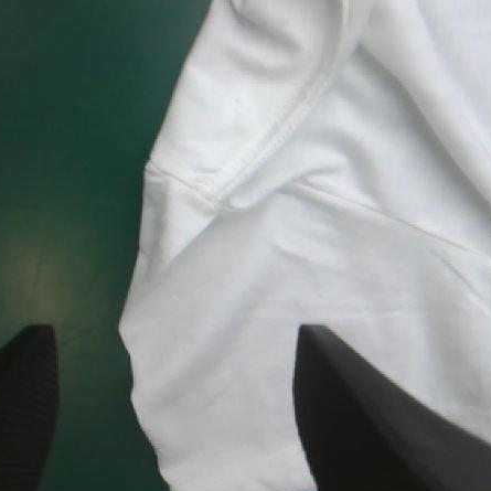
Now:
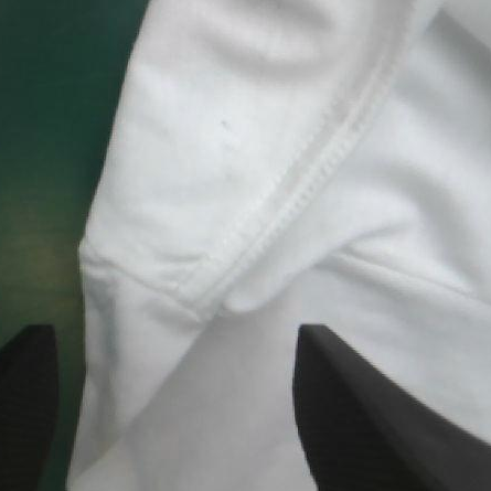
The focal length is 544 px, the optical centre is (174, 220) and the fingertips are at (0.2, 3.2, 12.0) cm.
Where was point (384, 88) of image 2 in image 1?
[326, 84]
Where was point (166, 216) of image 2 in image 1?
[200, 148]
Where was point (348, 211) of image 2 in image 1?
[304, 156]
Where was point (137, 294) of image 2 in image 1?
[180, 188]
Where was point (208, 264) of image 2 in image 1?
[221, 175]
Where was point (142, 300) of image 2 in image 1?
[182, 192]
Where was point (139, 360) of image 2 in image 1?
[178, 226]
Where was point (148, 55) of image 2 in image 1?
[196, 61]
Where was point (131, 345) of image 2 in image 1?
[174, 217]
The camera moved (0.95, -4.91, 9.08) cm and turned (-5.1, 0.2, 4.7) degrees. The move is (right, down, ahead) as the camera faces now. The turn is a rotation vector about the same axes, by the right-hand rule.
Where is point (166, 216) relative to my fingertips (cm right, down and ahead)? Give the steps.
Same point in image 1: (200, 148)
Lens distortion: small
Without the rotation = (200, 148) rotated by (5.1, -0.2, -4.7) degrees = (190, 96)
Parallax in y = 96 − 216 = -120 px
Pixels from centre = 96 − 220 = -124 px
Depth = (focal length × move down − pixels from centre × move ahead) / parallax = (544 × (-4.91) − (-124) × 9.08) / (-120) = (-2671.04 − (-1125.92)) / (-120) = -1545.12 / (-120) = 12.9 cm
Right of the camera = (x − centre x) × depth / focal length = (166 − 174) × 12.9 / 544 = -0.2 cm
Down from the camera = (y − centre y) × depth / focal length = (216 − 220) × 12.9 / 544 = -0.1 cm
Offset = (right, down, depth) − fingertips = (-0.2, -0.1, 12.9) − (0.2, 3.2, 12.0) = (-0.4, -3.3, 0.9) cm
Would the fingertips close on that exact spot? no
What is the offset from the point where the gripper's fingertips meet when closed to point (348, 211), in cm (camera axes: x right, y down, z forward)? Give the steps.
Same point in image 1: (304, 156)
Lens distortion: small
Without the rotation = (304, 156) rotated by (5.1, -0.2, -4.7) degrees = (296, 96)
Parallax in y = 96 − 211 = -115 px
Pixels from centre = 96 − 220 = -124 px
Depth = (focal length × move down − pixels from centre × move ahead) / parallax = (544 × (-4.91) − (-124) × 9.08) / (-115) = (-2671.04 − (-1125.92)) / (-115) = -1545.12 / (-115) = 13.4 cm
Right of the camera = (x − centre x) × depth / focal length = (348 − 174) × 13.4 / 544 = 4.3 cm
Down from the camera = (y − centre y) × depth / focal length = (211 − 220) × 13.4 / 544 = -0.2 cm
Offset = (right, down, depth) − fingertips = (4.3, -0.2, 13.4) − (0.2, 3.2, 12.0) = (4.1, -3.4, 1.4) cm
Would the fingertips close on that exact spot? no
